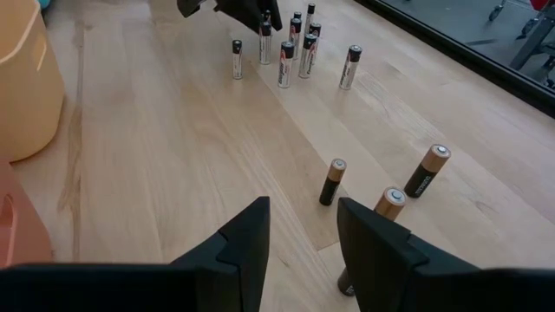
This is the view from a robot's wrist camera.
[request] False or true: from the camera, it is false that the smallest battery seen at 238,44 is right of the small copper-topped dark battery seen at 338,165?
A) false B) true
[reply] B
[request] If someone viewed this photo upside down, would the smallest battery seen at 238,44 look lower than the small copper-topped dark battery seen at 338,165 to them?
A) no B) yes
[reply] B
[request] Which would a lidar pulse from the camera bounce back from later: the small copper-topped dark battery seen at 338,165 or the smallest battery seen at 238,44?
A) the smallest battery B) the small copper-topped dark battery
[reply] A
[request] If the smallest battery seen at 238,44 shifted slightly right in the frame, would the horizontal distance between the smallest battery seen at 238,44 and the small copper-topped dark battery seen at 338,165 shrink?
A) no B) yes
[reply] B
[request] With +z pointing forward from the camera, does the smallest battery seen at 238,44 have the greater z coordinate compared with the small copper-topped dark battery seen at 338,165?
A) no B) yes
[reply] B
